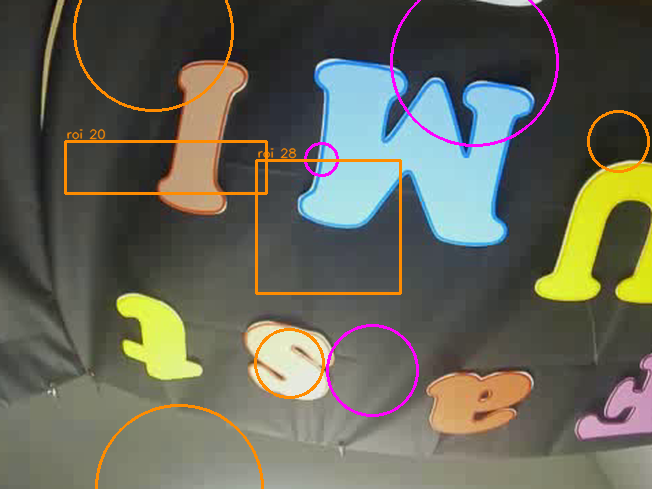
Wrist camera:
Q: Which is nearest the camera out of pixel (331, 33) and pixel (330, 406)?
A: pixel (331, 33)
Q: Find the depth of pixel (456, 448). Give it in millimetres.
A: roughly 904 millimetres
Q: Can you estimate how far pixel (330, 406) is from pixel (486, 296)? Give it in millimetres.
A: roughly 452 millimetres
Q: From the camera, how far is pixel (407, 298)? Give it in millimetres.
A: roughly 743 millimetres
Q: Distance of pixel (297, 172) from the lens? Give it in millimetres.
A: roughly 692 millimetres
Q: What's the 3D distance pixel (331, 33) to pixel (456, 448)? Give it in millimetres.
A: roughly 1023 millimetres
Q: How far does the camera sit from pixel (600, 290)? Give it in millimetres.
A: roughly 666 millimetres
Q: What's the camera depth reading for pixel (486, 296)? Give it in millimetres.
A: roughly 714 millimetres
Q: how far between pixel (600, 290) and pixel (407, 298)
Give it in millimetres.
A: roughly 347 millimetres
